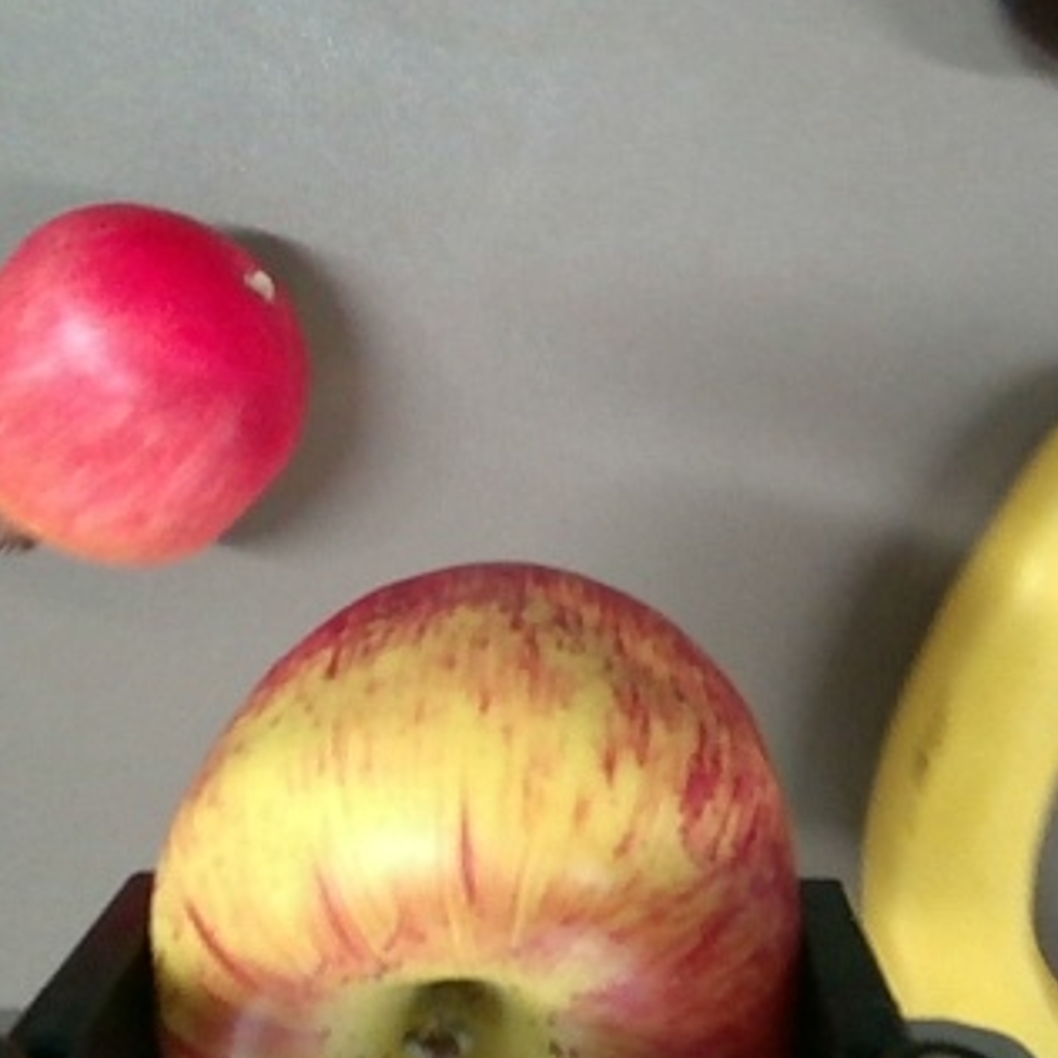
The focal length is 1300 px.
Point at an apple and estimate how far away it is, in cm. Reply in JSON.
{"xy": [477, 898], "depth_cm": 12.0}
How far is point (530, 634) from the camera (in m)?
0.14
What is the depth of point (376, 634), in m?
0.14
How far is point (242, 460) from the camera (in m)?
0.28
